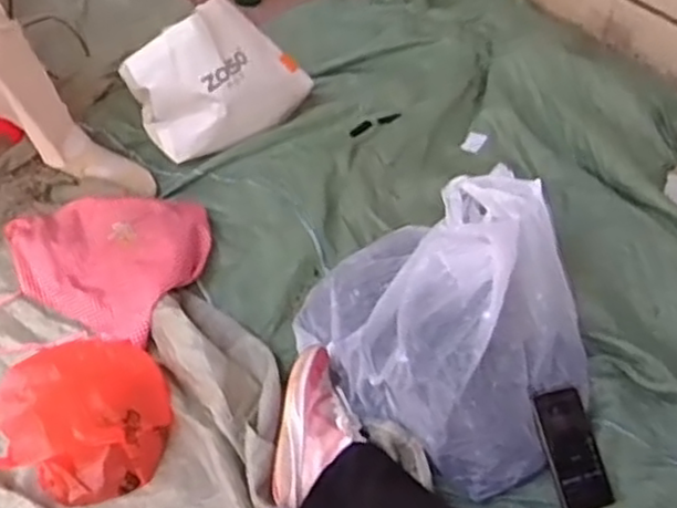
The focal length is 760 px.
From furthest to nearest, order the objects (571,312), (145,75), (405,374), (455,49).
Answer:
(455,49) → (145,75) → (571,312) → (405,374)

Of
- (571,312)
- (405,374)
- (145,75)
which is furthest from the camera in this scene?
(145,75)

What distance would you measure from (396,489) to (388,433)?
21.8cm

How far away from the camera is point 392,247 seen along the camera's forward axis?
3.990ft

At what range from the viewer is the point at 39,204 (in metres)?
1.384

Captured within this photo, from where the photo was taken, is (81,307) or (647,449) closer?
(647,449)

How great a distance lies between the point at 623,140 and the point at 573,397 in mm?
630

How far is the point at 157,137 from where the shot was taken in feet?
4.815

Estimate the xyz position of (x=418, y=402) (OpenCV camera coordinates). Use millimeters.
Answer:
(107, 200, 1013)

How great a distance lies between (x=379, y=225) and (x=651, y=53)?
821 millimetres

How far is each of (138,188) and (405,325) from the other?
2.087 ft

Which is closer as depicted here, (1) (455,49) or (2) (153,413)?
(2) (153,413)

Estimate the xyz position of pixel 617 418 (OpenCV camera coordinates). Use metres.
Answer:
(0.401, 0.238, 1.089)

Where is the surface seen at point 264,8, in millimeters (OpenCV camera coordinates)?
(-192, -629, 2012)

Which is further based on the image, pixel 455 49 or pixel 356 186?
pixel 455 49

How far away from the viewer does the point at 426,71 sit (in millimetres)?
1716

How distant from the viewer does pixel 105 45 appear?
1799 millimetres

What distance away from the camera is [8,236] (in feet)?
4.382

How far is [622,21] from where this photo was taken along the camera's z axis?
177.6cm

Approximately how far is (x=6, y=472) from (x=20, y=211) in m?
0.529

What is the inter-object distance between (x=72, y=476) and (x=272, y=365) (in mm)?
320

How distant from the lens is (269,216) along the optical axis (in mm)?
1374

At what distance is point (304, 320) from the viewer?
3.946 ft
